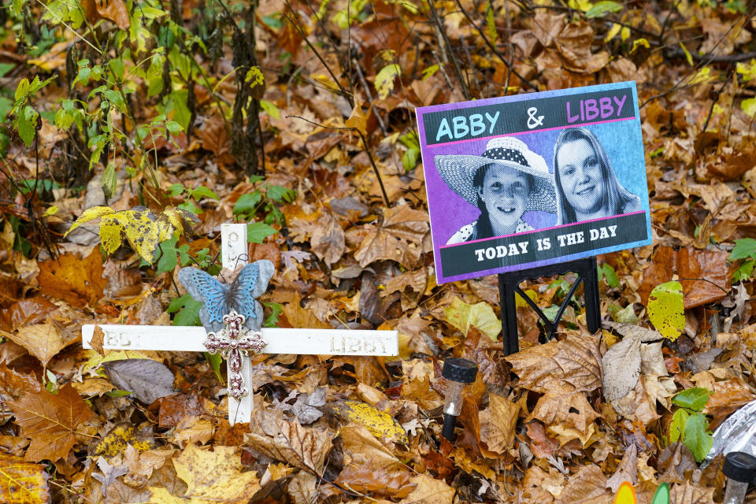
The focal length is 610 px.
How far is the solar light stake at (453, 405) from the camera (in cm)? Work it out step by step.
Opposite edges: (465, 359), (444, 436)
Real size ≈ 28.4 cm
Size in the image = √((465 - 444)² + (436 - 359)²) = 80 px
Distance = focal length · real size / size in the image = 610 · 28.4 / 80 = 216.6 cm
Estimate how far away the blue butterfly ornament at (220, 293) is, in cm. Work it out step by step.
Opposite edges: (178, 274), (273, 274)
Real size ≈ 33.1 cm
Size in the image = 273 - 178 = 95 px
Distance = focal length · real size / size in the image = 610 · 33.1 / 95 = 212.5 cm
